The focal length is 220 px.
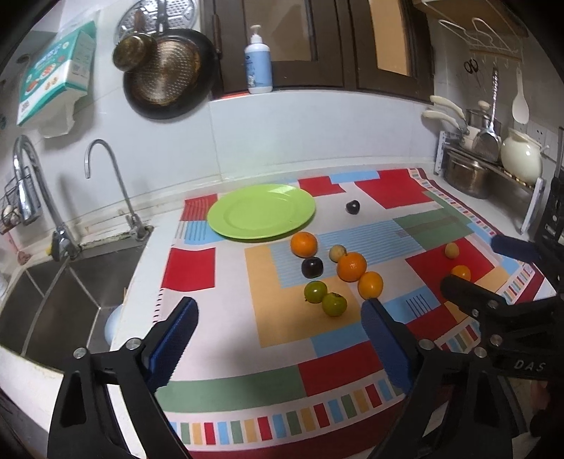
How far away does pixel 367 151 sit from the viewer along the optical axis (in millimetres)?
556

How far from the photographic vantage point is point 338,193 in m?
0.51

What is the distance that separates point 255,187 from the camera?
52.2cm

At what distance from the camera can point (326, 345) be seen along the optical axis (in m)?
0.21

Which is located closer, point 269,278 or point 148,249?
point 269,278

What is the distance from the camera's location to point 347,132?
1.684ft

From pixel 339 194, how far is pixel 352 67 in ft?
1.31

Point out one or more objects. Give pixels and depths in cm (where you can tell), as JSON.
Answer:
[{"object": "dark plum", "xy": [312, 267], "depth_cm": 28.6}, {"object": "pan", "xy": [166, 71], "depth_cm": 30.3}, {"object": "green plate", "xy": [261, 211], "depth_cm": 45.1}, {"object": "white jug", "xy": [521, 155]}, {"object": "small yellow fruit", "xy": [337, 252], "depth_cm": 30.5}, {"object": "steel sink", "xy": [49, 300]}]

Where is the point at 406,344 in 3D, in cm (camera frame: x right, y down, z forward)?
(4.9, 4.0, 6.6)

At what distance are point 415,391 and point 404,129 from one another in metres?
0.71

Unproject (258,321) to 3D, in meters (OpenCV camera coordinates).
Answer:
(-0.026, 0.098, 0.247)

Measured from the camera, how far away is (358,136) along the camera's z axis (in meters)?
0.52

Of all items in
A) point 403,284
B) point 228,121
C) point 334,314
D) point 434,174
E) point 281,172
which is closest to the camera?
point 334,314

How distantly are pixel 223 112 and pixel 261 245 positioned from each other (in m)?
0.33

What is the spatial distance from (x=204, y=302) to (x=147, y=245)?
23.5 cm

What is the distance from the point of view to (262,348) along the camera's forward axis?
21.7cm

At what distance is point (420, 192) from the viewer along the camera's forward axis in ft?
1.62

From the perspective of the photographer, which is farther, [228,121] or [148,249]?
[228,121]
